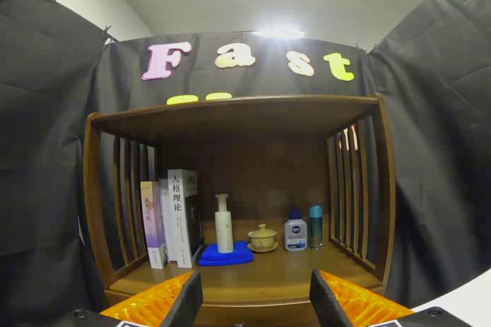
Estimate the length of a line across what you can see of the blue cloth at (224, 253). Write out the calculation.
Actual span ~ 12.4 cm
Endpoints: (200, 256), (250, 251)
Apparent span = sqrt((250 - 200)**2 + (256 - 251)**2) = 50 px
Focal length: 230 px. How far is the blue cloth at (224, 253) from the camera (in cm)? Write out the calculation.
Depth = focal length * actual span / apparent span = 230 * 12.4 / 50 = 57.0 cm
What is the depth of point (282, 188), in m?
0.697
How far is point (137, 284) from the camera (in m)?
0.388
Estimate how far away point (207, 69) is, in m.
1.129
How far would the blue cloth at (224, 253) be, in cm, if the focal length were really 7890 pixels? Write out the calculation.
Depth = focal length * actual span / apparent span = 7890 * 12.4 / 50 = 1956.7 cm
